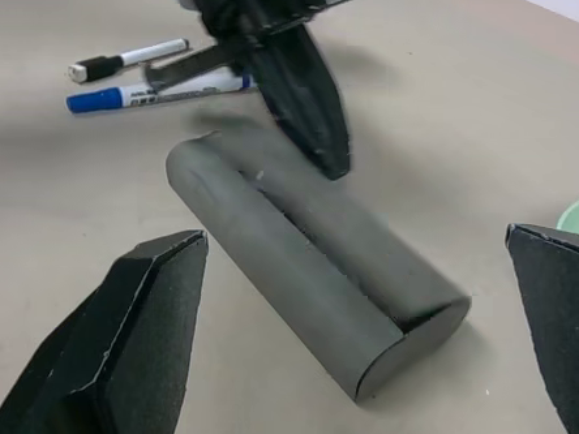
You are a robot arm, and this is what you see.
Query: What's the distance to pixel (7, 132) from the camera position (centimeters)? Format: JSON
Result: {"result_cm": 29.0}
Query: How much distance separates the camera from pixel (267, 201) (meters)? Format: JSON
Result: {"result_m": 0.234}
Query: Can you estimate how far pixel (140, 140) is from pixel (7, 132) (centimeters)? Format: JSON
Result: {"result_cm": 7.3}
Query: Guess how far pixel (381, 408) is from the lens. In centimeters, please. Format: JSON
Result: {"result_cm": 18.9}
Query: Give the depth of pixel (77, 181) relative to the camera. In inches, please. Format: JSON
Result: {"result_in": 10.5}
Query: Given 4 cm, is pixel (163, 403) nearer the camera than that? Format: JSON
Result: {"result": false}
